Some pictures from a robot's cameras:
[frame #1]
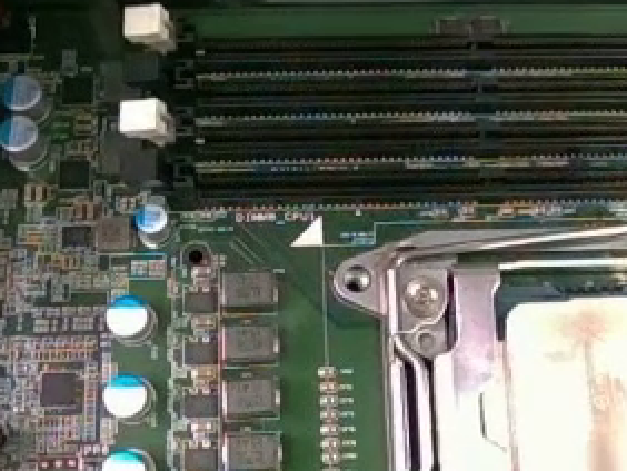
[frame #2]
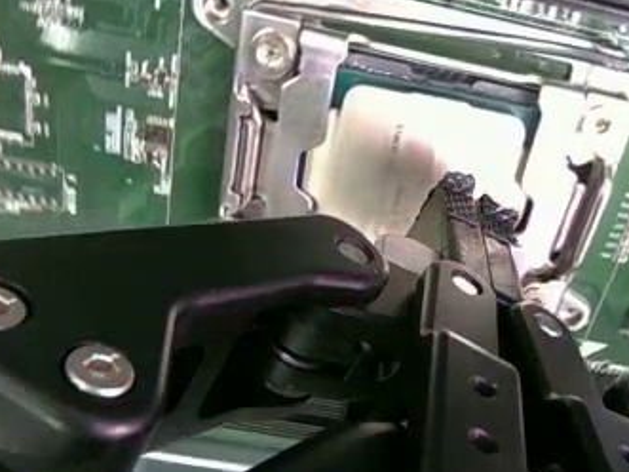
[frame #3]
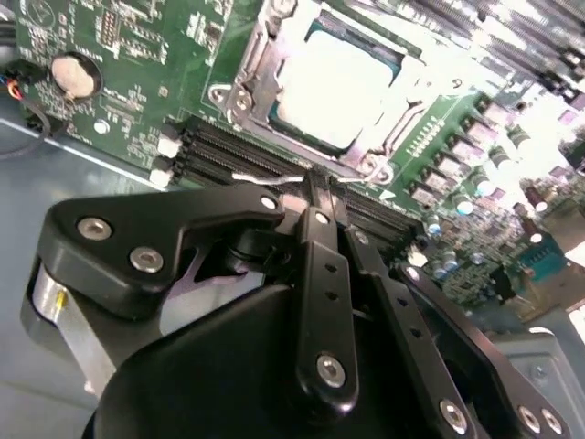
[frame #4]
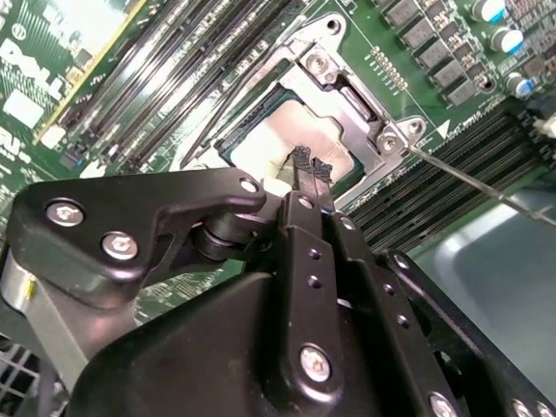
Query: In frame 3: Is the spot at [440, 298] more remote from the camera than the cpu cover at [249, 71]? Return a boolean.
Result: False
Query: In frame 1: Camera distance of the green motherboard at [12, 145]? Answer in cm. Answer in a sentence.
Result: Seen from the camera, the green motherboard at [12, 145] lies at a depth of 17.4 centimetres.
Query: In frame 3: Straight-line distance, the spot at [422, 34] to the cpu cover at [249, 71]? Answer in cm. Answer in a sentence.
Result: The real-world distance between the spot at [422, 34] and the cpu cover at [249, 71] is approximately 7.4 centimetres.
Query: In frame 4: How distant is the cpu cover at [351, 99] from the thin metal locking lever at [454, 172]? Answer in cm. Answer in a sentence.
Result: The distance of the thin metal locking lever at [454, 172] from the cpu cover at [351, 99] is about 4.8 centimetres.
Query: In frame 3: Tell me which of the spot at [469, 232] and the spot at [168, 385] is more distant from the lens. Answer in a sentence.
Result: Looking at the spot at [469, 232] and the spot at [168, 385], the one further back is the spot at [469, 232].
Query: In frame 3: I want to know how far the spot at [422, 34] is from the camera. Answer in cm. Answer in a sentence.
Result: The distance from the camera to the spot at [422, 34] is 14.6 centimetres.
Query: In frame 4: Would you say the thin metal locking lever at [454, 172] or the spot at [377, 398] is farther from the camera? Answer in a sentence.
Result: Comparing how far the thin metal locking lever at [454, 172] and the spot at [377, 398] are from the camera, the farther is the thin metal locking lever at [454, 172].
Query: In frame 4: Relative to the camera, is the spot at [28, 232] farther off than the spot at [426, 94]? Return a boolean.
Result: False
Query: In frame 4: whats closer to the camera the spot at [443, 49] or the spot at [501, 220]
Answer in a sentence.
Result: Comparing the spot at [443, 49] with the spot at [501, 220], the nearer to the camera is the spot at [443, 49].
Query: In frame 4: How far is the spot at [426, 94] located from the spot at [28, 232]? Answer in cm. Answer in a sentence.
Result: The distance of the spot at [426, 94] from the spot at [28, 232] is about 14.9 centimetres.
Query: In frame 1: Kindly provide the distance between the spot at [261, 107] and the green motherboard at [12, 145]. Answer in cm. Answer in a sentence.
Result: In the real scene, the spot at [261, 107] and the green motherboard at [12, 145] are separated by 5.0 centimetres, point to point.
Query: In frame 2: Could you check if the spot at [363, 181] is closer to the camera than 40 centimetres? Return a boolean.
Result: True
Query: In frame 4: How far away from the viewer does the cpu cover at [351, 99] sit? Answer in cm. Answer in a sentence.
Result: The cpu cover at [351, 99] is at a depth of 15.3 centimetres.
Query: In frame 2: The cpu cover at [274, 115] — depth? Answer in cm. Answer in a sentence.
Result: The cpu cover at [274, 115] sits 16.3 centimetres from the camera.
